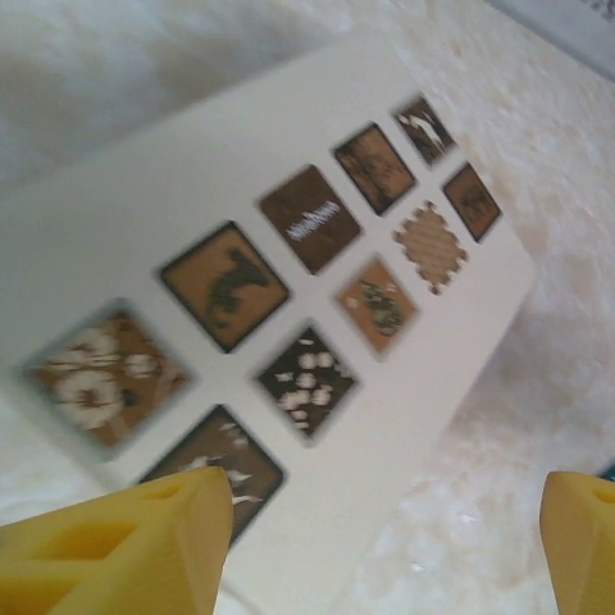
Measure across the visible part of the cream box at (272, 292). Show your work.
Physical size ≈ 17.6 cm
Edge pixels: (116, 144), (431, 443)
Size in pixels = √((431 - 116)² + (443 - 144)²) = 434 px
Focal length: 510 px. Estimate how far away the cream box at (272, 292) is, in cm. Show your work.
Depth = focal length · physical size / size in pixels = 510 · 17.6 / 434 = 20.7 cm
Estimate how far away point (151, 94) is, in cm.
27.7
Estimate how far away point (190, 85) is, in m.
0.29
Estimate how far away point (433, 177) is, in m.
0.27
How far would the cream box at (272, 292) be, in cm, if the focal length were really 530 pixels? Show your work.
Depth = focal length · physical size / size in pixels = 530 · 17.6 / 434 = 21.5 cm
